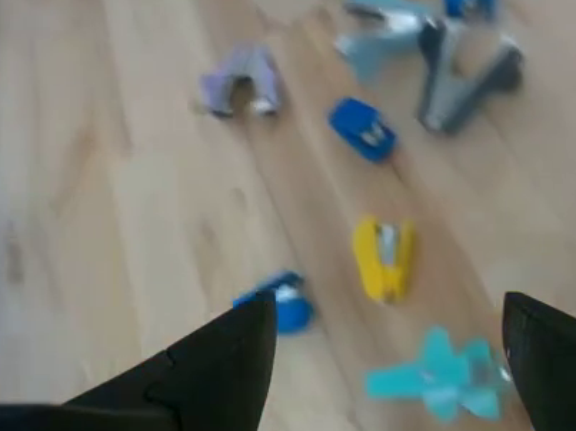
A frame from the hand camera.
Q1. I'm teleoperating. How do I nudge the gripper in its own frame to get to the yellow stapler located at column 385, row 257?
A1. right by 0.5 centimetres, then down by 2.8 centimetres, then forward by 9.8 centimetres

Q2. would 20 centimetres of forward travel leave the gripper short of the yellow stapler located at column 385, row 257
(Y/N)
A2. N

